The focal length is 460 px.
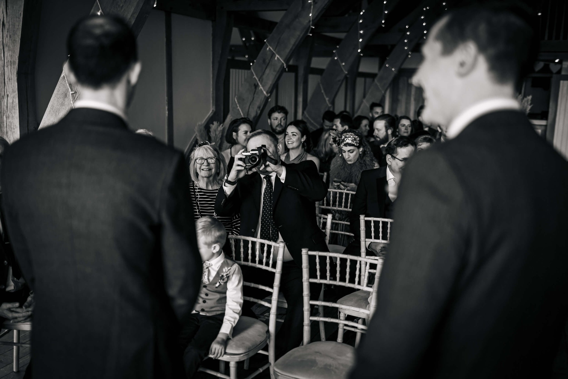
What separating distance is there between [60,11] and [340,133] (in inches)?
110

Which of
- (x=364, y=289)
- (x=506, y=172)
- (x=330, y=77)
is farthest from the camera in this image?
(x=330, y=77)

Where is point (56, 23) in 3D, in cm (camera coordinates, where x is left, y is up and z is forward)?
(185, 134, 376)

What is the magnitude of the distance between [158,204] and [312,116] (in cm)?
641

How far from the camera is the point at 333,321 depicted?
2068 mm

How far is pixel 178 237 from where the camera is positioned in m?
1.08

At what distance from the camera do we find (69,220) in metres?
1.02

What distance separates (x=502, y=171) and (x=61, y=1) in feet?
13.2

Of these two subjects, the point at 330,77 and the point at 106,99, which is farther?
the point at 330,77

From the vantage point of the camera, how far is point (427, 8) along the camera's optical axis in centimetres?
867

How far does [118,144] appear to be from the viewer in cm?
101

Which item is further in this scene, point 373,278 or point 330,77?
point 330,77

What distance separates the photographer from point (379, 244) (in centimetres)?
252

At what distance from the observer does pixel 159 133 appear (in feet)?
17.0

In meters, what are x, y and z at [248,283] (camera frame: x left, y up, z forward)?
(0.18, -0.47, 2.33)

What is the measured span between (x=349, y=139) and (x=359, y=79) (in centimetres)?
906

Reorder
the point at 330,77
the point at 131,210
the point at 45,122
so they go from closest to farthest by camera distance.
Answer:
1. the point at 131,210
2. the point at 45,122
3. the point at 330,77

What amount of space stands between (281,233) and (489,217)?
1968mm

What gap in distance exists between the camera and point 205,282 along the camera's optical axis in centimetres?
212

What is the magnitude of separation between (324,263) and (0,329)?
173 cm

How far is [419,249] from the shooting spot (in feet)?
2.47

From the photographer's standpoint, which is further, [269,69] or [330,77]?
[330,77]

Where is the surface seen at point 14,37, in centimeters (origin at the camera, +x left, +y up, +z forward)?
(178, 100, 307)
